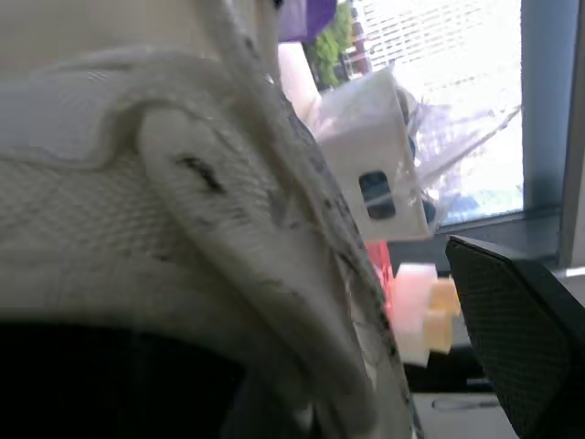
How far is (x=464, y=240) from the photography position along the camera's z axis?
0.314 feet

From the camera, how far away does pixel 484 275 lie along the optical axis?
0.272ft

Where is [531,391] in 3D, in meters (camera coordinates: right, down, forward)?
(0.044, 0.032, 0.068)

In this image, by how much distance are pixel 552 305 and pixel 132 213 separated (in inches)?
2.88

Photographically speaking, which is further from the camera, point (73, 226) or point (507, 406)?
point (507, 406)

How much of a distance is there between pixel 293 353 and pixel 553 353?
0.146 ft

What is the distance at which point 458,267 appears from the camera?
9.9 cm

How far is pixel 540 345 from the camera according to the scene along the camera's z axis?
0.06 meters

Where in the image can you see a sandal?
(184,183)

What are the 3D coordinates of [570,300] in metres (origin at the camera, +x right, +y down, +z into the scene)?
(0.050, 0.014, 0.065)

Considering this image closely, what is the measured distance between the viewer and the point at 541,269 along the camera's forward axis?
0.07 m

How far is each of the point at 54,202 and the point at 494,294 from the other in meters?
0.09

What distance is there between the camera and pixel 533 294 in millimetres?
66

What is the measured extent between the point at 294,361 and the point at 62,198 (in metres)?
0.05

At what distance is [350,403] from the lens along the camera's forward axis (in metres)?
0.07

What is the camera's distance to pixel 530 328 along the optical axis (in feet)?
0.22
